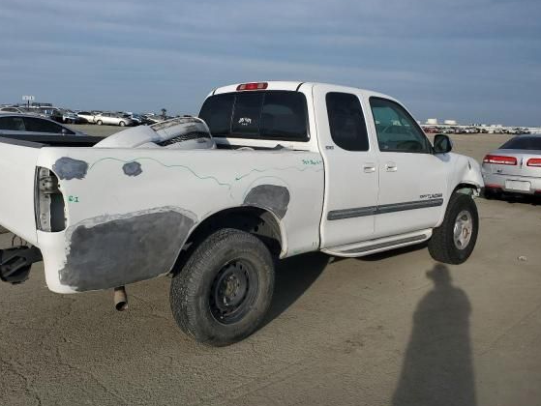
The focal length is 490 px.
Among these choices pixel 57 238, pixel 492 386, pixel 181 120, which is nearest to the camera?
pixel 57 238

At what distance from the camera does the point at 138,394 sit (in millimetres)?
2962

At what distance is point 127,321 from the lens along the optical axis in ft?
13.1

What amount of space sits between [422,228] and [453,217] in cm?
62

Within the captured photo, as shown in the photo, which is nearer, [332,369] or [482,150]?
[332,369]

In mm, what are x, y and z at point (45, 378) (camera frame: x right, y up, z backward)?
(-1434, -1117, -3078)

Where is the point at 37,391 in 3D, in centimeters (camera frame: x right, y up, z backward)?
(-142, -114, -294)

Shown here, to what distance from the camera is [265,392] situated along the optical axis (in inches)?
120

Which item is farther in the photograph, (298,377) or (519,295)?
(519,295)

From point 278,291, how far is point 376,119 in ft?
6.43

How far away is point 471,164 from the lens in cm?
621

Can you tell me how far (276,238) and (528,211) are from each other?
8361 millimetres

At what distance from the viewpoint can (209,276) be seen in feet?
11.1

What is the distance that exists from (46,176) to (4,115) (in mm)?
11038

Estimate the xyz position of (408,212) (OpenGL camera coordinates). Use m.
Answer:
(1.45, -0.10, -5.17)

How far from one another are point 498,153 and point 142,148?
9808 mm

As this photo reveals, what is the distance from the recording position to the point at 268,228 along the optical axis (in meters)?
4.07

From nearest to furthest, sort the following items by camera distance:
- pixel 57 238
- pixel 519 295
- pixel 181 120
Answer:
pixel 57 238 → pixel 181 120 → pixel 519 295

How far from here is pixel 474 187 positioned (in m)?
6.27

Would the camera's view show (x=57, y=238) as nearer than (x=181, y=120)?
Yes

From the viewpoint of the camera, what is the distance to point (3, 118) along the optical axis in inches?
473

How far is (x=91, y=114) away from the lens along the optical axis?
5380 centimetres

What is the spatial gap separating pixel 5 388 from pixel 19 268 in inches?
28.6
